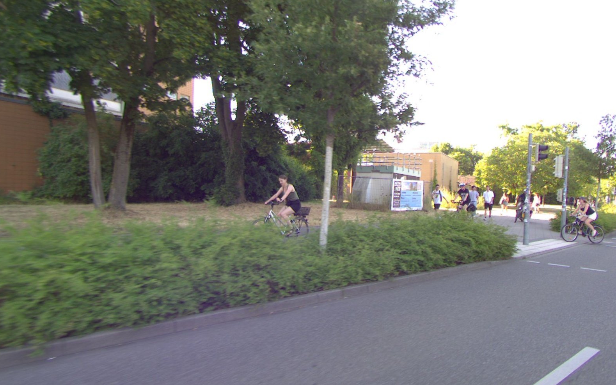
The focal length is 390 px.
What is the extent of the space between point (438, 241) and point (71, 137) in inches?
788

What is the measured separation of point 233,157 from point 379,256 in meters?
13.1

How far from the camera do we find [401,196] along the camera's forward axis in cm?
2184

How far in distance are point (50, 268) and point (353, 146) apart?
12.9 m

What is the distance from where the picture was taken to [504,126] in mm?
53489

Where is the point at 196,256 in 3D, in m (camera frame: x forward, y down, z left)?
(4.98, 0.78, 1.41)

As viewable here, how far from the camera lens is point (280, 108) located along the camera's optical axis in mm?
6326

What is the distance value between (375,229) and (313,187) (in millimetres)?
22467

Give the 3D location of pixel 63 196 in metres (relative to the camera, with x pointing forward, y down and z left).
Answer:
(20.41, 0.21, 12.43)

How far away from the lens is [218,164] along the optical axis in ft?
74.6

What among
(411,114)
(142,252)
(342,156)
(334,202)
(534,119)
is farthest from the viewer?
(534,119)

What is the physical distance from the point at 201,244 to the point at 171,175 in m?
18.0

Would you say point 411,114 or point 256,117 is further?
point 256,117

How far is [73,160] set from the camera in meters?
19.0

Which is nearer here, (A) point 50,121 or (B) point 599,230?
(B) point 599,230

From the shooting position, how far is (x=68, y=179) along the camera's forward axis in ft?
62.7

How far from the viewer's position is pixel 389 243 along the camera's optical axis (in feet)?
22.2

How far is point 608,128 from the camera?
1814cm

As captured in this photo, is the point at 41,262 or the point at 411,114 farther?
the point at 411,114

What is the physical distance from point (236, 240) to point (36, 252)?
2140mm

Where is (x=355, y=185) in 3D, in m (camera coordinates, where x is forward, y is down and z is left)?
(23.80, -0.42, -2.98)

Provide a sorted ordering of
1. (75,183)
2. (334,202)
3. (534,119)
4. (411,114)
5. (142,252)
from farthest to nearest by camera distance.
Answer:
(534,119) → (334,202) → (75,183) → (411,114) → (142,252)

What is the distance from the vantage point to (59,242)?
14.2 ft
